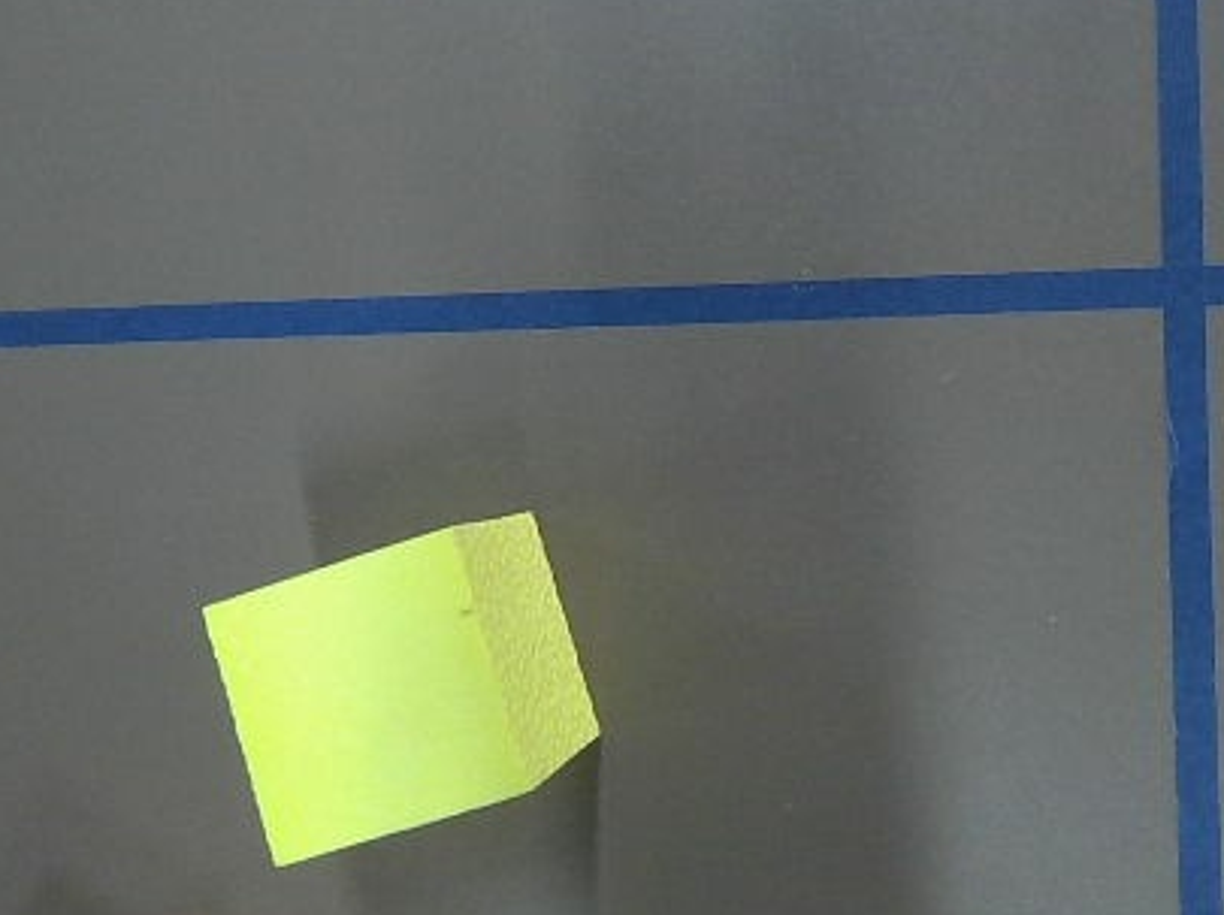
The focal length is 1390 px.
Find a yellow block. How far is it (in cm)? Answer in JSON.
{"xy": [403, 680], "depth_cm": 30.1}
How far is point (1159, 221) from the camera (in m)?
0.340
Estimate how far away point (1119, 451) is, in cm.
34.1
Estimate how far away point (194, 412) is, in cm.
37.7
